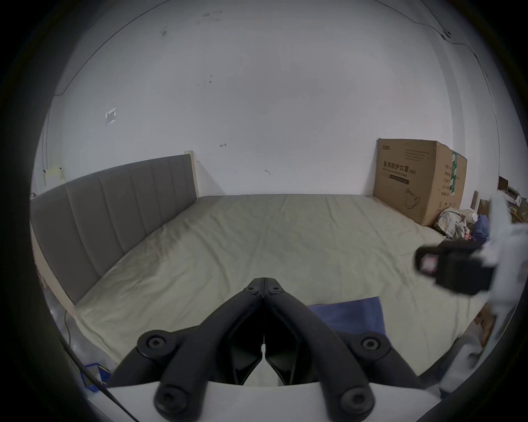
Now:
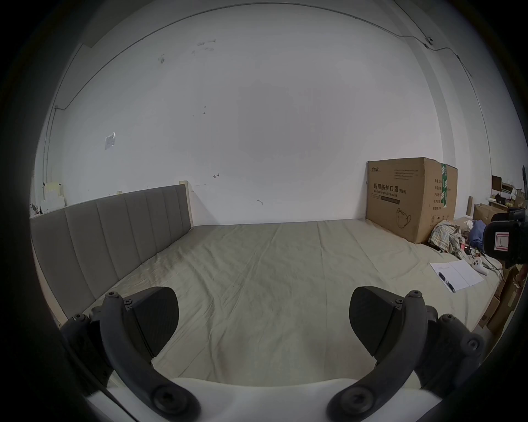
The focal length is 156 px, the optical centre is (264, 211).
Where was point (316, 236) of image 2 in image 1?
[325, 209]
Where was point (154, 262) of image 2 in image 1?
[160, 233]
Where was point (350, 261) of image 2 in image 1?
[360, 235]
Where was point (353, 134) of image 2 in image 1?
[365, 110]
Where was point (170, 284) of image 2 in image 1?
[178, 255]
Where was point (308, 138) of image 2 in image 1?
[319, 110]
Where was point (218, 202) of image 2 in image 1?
[225, 172]
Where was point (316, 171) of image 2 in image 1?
[327, 144]
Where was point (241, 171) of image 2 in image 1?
[249, 141]
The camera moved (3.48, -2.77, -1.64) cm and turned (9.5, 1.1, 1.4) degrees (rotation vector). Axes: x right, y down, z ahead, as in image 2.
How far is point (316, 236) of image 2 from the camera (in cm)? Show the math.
Same point in image 1: (325, 209)
Lens distortion: small
Without the rotation = (325, 209) rotated by (-9.5, -1.1, -1.4) degrees = (322, 234)
Disparity in x = 322 - 316 = 6 px, too small to triangulate
Depth by eye ≈ 88.8 cm
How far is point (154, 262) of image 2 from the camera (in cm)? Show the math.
Same point in image 1: (160, 233)
Lens distortion: too large to triangulate
Depth by eye ≈ 62.0 cm
